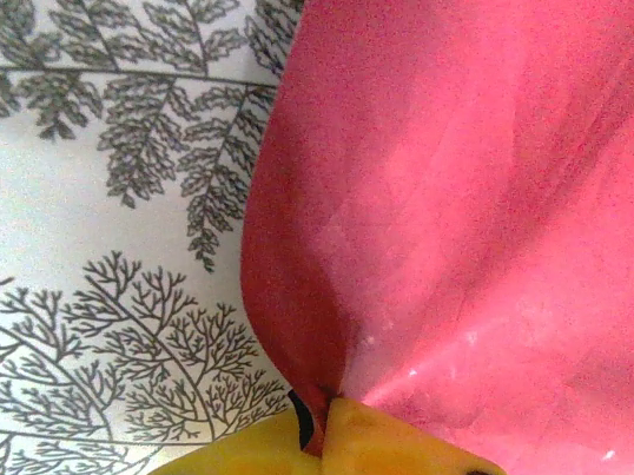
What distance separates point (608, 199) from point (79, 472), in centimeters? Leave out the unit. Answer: 11.0
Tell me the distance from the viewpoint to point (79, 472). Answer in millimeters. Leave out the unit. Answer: 76
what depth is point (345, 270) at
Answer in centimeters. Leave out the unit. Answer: 7.7
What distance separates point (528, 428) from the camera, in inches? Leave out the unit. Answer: 4.3
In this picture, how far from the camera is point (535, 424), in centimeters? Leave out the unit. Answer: 11.1
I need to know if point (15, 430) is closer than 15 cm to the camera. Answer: Yes
